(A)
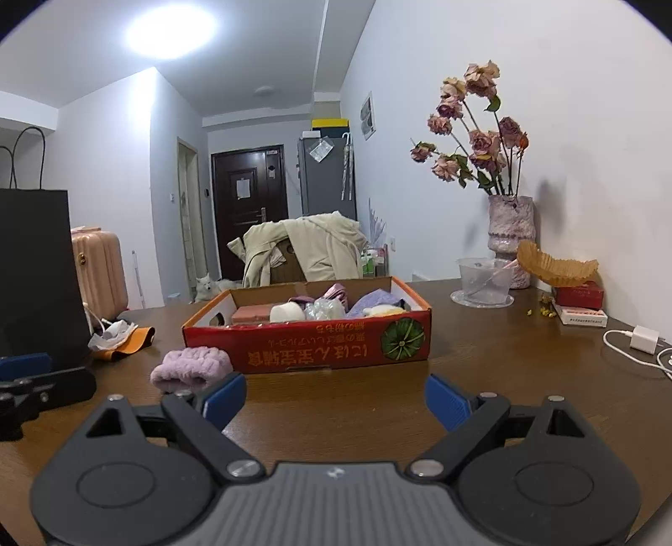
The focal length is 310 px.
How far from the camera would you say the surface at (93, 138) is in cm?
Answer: 208.6
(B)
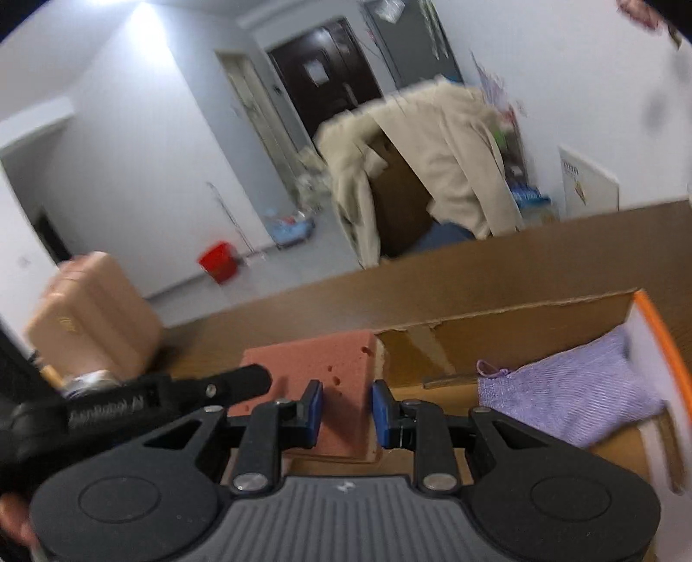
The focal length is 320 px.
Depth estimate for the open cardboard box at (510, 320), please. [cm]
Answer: 21.6
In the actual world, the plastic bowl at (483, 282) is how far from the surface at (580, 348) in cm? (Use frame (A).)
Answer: 26.3
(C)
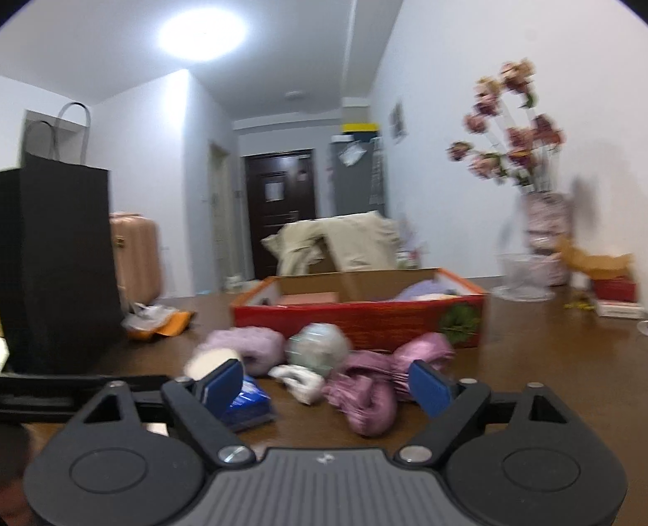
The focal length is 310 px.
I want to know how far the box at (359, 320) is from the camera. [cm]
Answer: 36.4
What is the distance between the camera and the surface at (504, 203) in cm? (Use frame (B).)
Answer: 77.9
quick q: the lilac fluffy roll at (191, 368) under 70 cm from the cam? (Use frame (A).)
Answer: Yes.
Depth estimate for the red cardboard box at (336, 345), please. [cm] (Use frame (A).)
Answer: 38.8
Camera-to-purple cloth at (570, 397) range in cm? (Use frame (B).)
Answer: 17.7
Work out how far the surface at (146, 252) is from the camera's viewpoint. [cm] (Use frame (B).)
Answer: 287.1
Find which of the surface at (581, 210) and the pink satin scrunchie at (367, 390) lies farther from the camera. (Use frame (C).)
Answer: surface at (581, 210)
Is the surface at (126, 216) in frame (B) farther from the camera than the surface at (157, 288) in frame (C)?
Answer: Yes.
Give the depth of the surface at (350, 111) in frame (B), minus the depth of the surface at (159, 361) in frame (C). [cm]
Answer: 331.2
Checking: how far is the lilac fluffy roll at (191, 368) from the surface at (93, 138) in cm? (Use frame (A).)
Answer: 336.3
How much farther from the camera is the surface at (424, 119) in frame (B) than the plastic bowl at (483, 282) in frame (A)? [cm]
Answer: 13.8
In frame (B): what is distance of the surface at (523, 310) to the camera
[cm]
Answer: 20.8
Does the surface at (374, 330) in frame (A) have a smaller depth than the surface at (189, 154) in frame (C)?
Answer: Yes.
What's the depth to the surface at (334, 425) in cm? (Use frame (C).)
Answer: 23.5
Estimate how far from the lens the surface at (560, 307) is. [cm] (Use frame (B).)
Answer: 19.7
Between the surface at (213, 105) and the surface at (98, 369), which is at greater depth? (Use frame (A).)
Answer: surface at (213, 105)
